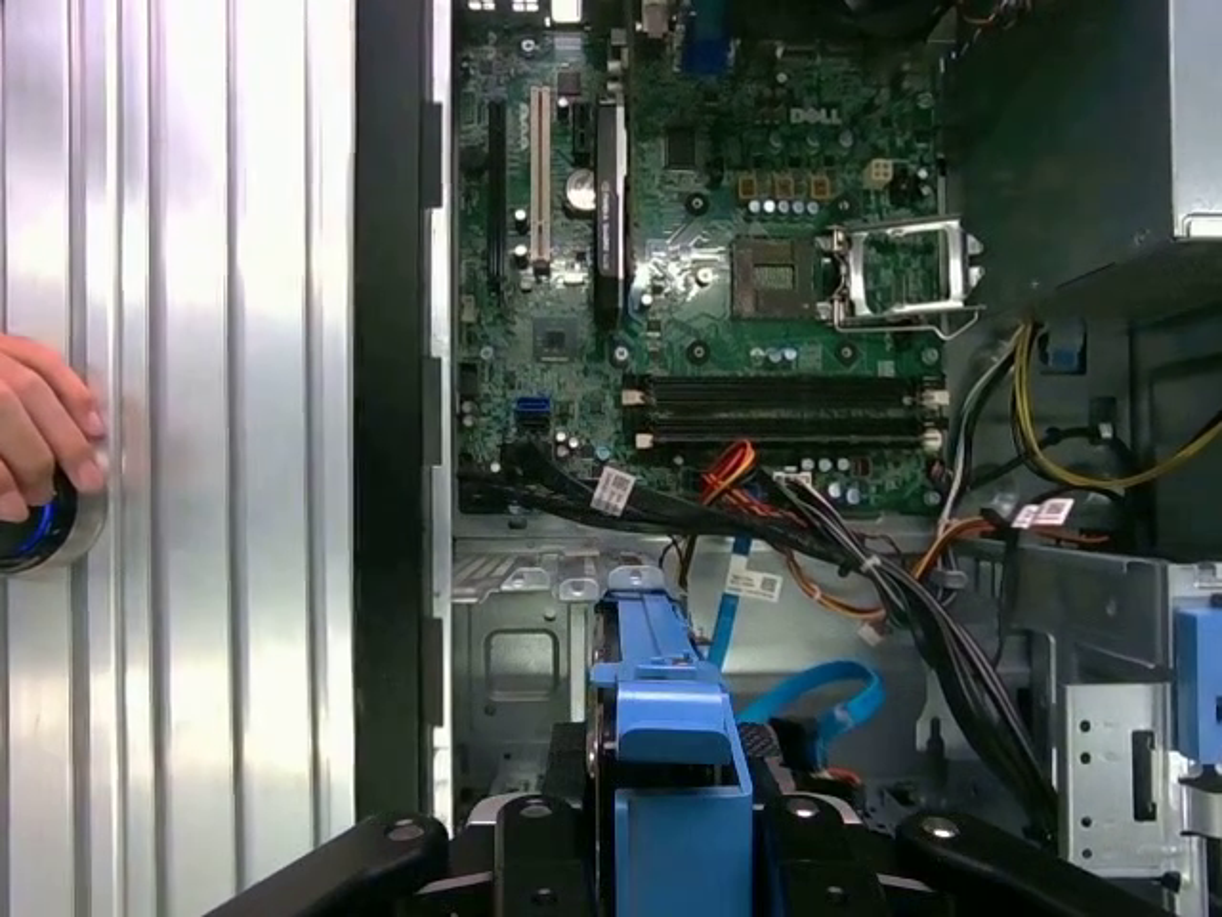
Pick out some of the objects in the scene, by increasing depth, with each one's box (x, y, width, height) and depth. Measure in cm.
- black cable bundle: [460, 443, 596, 396]; 27.6 cm
- metal power supply box: [947, 0, 275, 319]; 28.6 cm
- metal CPU socket bracket: [825, 216, 158, 124]; 36.5 cm
- green computer motherboard: [454, 29, 487, 485]; 37.7 cm

